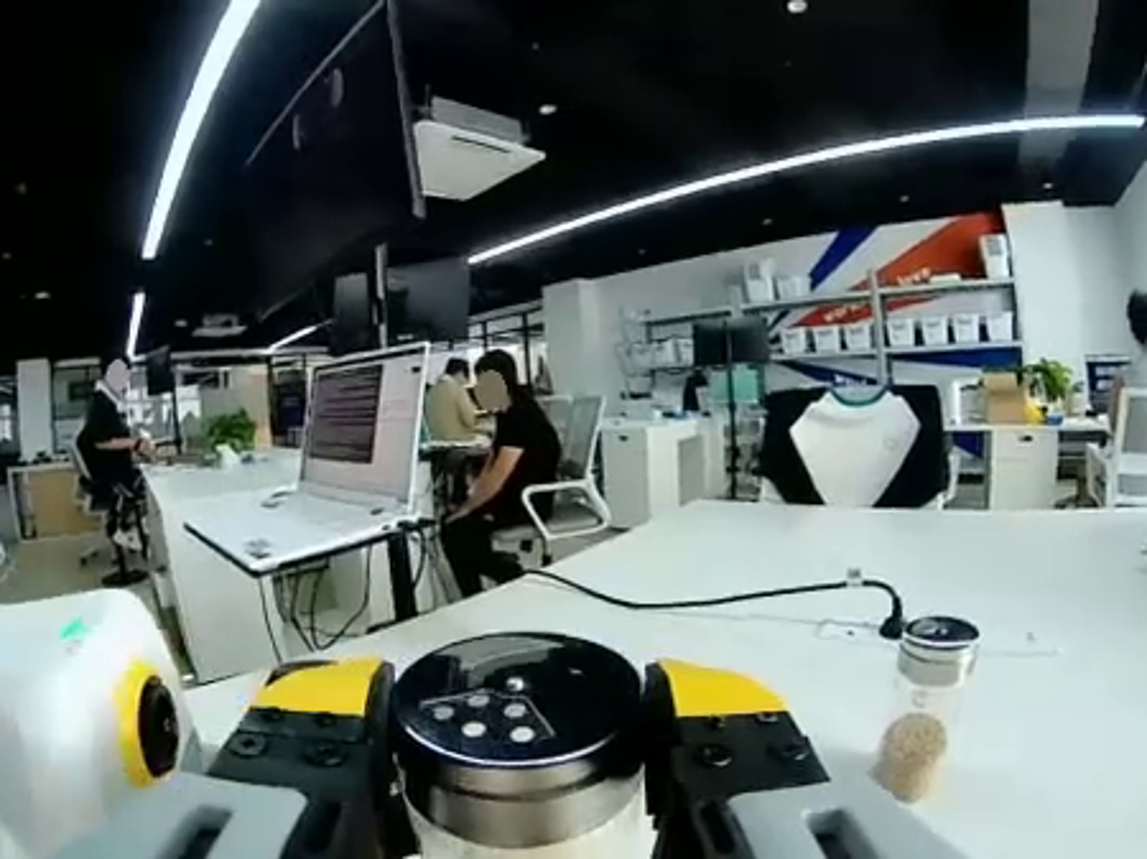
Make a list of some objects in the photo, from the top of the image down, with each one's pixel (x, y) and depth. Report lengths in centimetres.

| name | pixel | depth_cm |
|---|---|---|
| black hanging monitor | [426, 302] | 205.4 |
| white storage bucket | [901, 332] | 378.3 |
| white storage bucket | [857, 337] | 413.3 |
| green potted plant | [235, 429] | 287.0 |
| black and white chair | [885, 447] | 99.3 |
| laptop | [358, 470] | 80.9 |
| white office chair | [579, 511] | 237.3 |
| small glass spice jar | [936, 656] | 21.2 |

